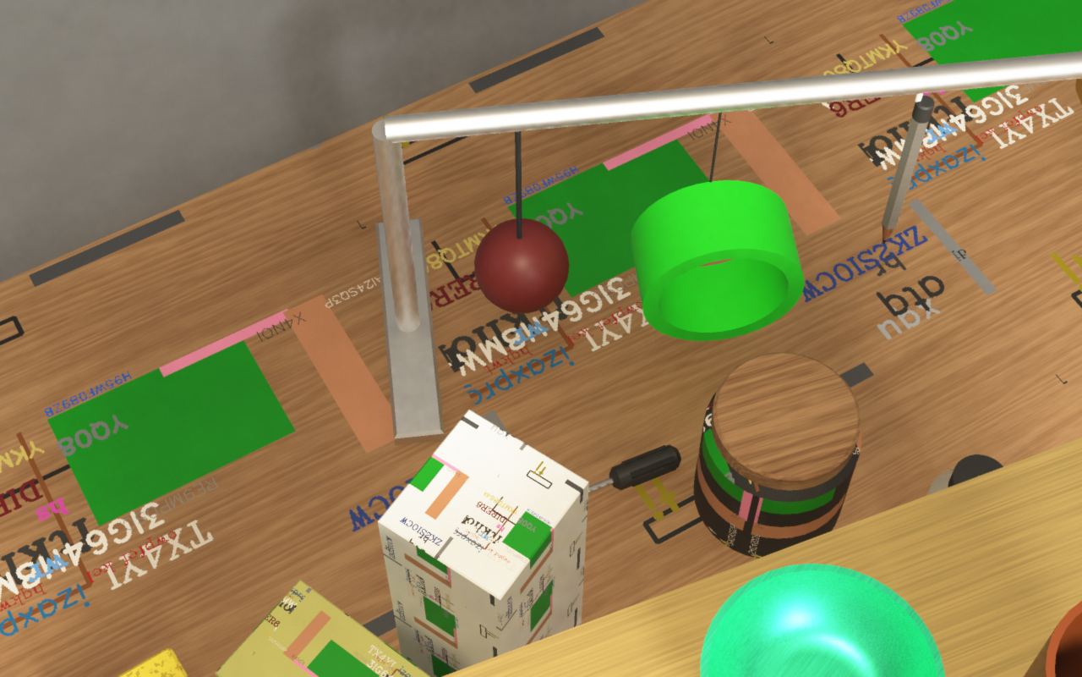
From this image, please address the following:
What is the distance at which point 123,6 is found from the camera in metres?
0.963

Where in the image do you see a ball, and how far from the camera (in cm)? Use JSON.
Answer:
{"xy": [521, 266], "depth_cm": 99.0}

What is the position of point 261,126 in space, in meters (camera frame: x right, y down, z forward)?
(-0.181, -0.137, 1.103)

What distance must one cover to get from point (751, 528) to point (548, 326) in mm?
200

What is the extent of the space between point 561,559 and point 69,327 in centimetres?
40.3

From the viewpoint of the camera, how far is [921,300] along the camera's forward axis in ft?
3.544

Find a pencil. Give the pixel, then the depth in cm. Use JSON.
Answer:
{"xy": [906, 164], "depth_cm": 97.0}

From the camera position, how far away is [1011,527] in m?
0.719

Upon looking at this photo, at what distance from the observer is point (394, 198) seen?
937 millimetres

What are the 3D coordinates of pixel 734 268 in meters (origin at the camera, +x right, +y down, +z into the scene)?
(0.118, -0.042, 1.038)

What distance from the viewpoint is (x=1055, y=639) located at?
575 mm

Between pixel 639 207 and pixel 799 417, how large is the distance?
247 mm

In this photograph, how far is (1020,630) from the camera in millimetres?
695

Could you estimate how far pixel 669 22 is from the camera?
1206 mm

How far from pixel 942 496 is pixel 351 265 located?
483 mm

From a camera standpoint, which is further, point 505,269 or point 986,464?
point 505,269

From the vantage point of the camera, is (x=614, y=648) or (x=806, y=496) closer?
(x=614, y=648)

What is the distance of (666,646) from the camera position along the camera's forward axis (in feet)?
2.266

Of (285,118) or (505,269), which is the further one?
(285,118)
